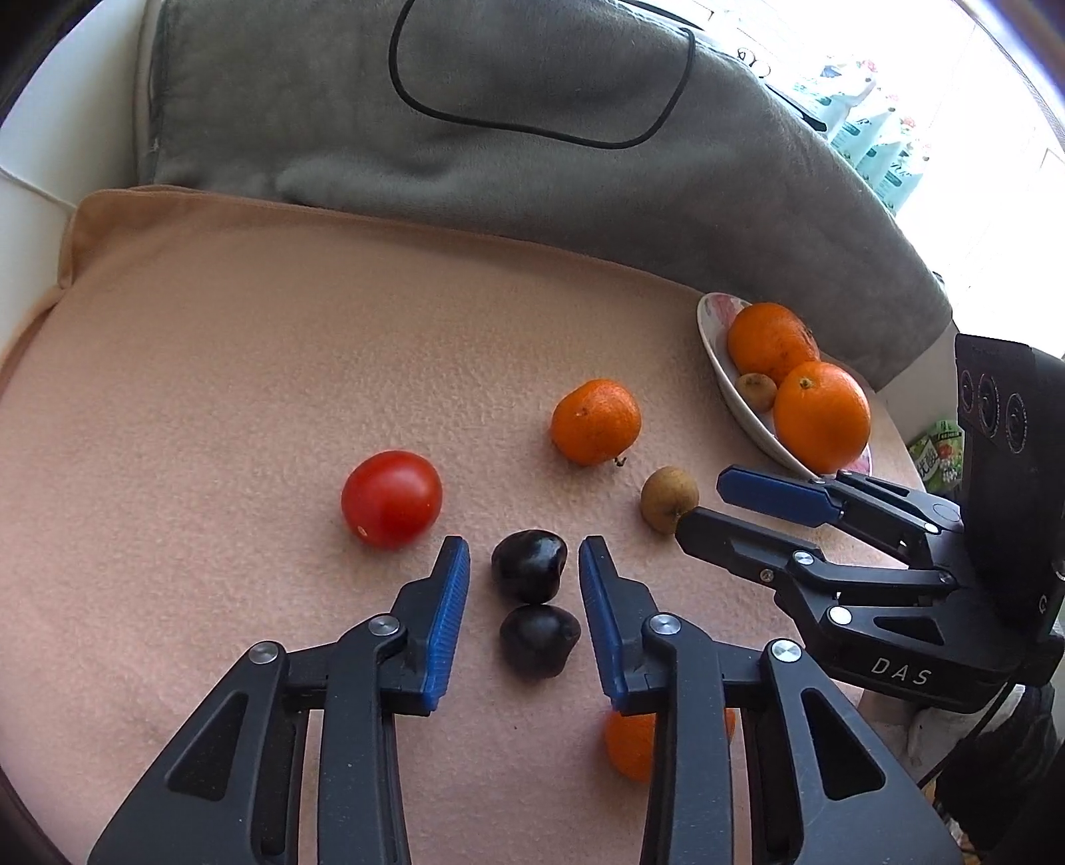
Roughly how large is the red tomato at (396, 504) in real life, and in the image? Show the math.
Physical size ≈ 2.8 cm
Opposite edges: (364, 461), (419, 534)
Apparent size = √((419 − 364)² + (534 − 461)²) = 91 px
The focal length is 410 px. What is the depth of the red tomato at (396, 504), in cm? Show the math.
Depth = focal length × physical size / apparent size = 410 × 2.8 / 91 = 12.6 cm
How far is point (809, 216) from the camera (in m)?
0.221
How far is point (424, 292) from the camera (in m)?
0.202
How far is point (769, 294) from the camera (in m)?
0.295
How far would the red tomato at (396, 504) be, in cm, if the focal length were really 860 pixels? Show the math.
Depth = focal length × physical size / apparent size = 860 × 2.8 / 91 = 26.5 cm
